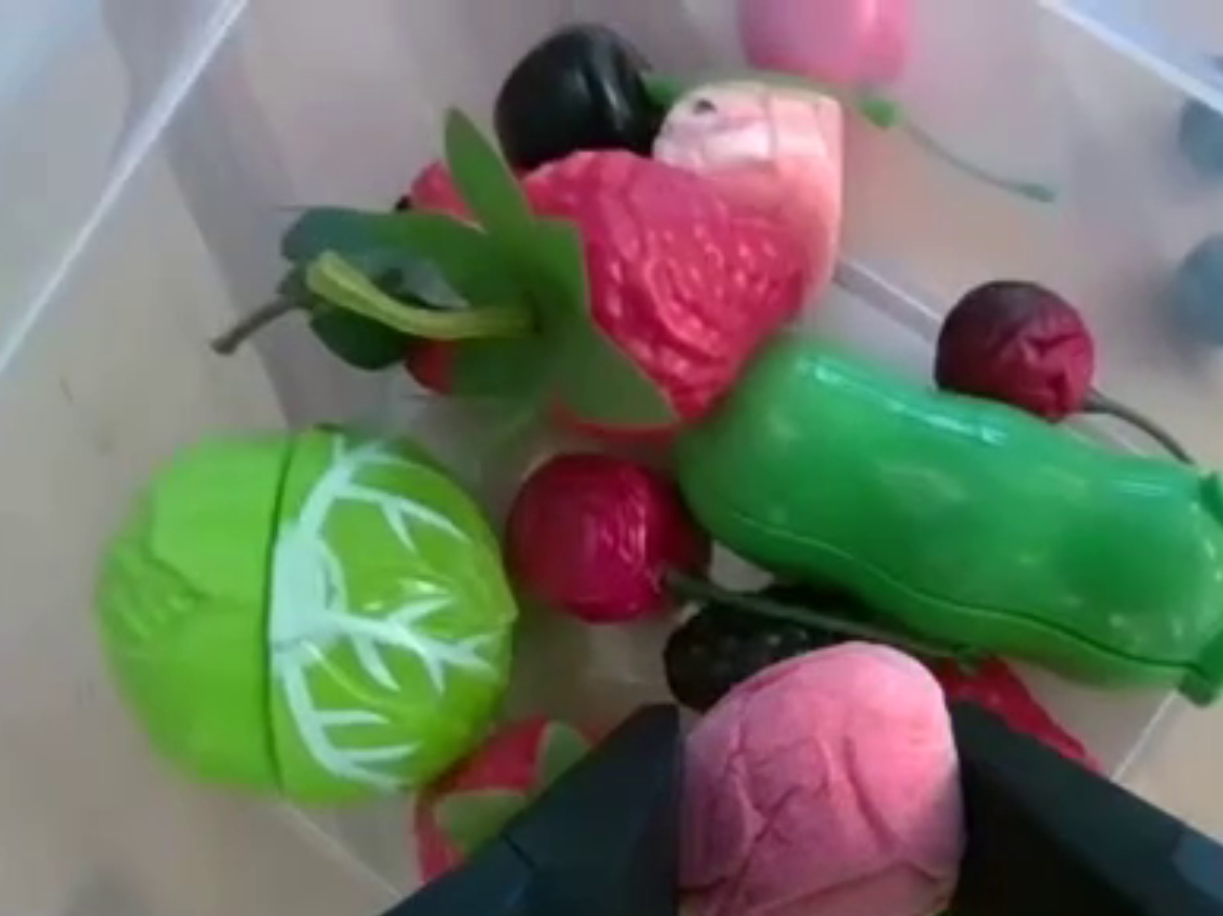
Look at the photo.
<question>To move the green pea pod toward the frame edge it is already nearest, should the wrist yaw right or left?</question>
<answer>Left.</answer>
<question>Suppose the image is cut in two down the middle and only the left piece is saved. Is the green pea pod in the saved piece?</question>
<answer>No.</answer>
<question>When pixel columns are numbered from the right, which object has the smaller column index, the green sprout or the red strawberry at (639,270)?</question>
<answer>The red strawberry.</answer>
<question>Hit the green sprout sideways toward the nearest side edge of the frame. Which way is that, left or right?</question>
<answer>Left.</answer>
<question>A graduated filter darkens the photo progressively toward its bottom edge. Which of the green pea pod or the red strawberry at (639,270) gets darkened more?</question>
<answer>The green pea pod.</answer>
